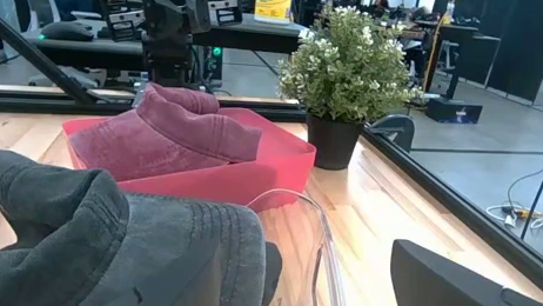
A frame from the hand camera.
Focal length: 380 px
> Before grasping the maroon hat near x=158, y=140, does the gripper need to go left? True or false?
True
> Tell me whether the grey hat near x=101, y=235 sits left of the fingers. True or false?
True
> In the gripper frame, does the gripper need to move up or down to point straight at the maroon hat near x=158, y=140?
Down
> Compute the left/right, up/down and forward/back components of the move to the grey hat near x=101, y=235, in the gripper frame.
Left by 9.5cm, down by 2.9cm and forward by 6.9cm
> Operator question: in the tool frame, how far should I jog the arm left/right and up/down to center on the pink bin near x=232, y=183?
Left by 5.6cm and down by 7.6cm
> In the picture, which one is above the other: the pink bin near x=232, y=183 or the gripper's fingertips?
The pink bin near x=232, y=183
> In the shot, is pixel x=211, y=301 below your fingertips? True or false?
True
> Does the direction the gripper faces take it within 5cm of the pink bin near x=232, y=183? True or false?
False
